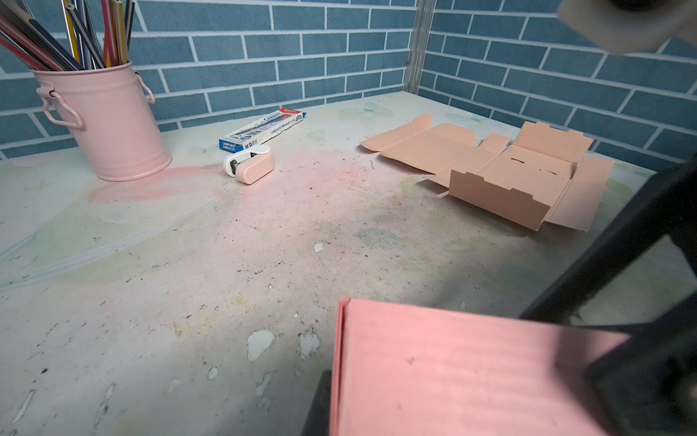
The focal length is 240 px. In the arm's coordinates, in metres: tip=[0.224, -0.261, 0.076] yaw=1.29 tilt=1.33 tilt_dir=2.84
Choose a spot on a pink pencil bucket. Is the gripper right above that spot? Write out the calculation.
Pink pencil bucket: pixel (109, 124)
Spot straight below the gripper: (337, 380)
Offset right in the image ≈ -0.269 m
Offset up in the image ≈ 0.267 m
Image right, in the arm's axes = (cos(yaw), sin(yaw)) = (cos(1.29), sin(1.29)) = (0.277, 0.961)
Image up, in the arm's axes = (-sin(yaw), cos(yaw)) = (-0.961, 0.277)
Move = offset right * image right + offset up * image up = -0.269 * (0.277, 0.961) + 0.267 * (-0.961, 0.277) = (-0.331, -0.185) m
Goal = tip + move = (0.224, -0.261) + (-0.331, -0.185) = (-0.107, -0.446) m
Distance to move = sqrt((-0.331)^2 + (-0.185)^2) = 0.379 m
Lined up (within 0.02 m)? 0.379 >= 0.02, so no
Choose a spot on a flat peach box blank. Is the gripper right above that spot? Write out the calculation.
Flat peach box blank: pixel (509, 177)
Spot straight below the gripper: (337, 380)
Offset right in the image ≈ 0.263 m
Offset up in the image ≈ 0.290 m
Image right, in the arm's axes = (cos(yaw), sin(yaw)) = (cos(1.29), sin(1.29)) = (0.277, 0.961)
Image up, in the arm's axes = (-sin(yaw), cos(yaw)) = (-0.961, 0.277)
Move = offset right * image right + offset up * image up = 0.263 * (0.277, 0.961) + 0.290 * (-0.961, 0.277) = (-0.206, 0.333) m
Goal = tip + move = (0.224, -0.261) + (-0.206, 0.333) = (0.018, 0.072) m
Distance to move = sqrt((-0.206)^2 + 0.333^2) = 0.392 m
Lined up (within 0.02 m)? 0.392 >= 0.02, so no
